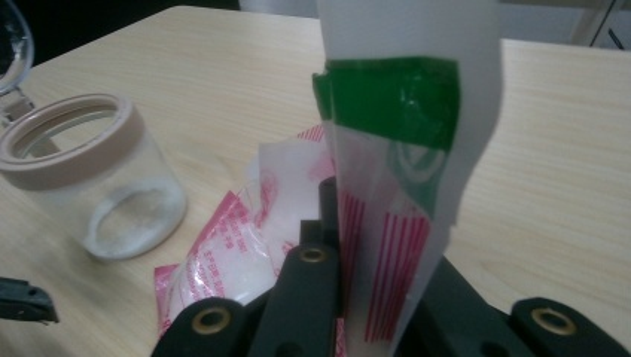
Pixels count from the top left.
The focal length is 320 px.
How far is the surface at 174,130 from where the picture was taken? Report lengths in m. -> Close to 0.335 m.
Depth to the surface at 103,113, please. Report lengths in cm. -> 21.6 cm or so.
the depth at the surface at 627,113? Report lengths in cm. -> Its depth is about 26.2 cm.
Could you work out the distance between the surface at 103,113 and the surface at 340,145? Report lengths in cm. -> Around 20.6 cm.
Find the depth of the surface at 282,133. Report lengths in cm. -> The camera is 30.7 cm from the surface at 282,133.
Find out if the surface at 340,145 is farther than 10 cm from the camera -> nope
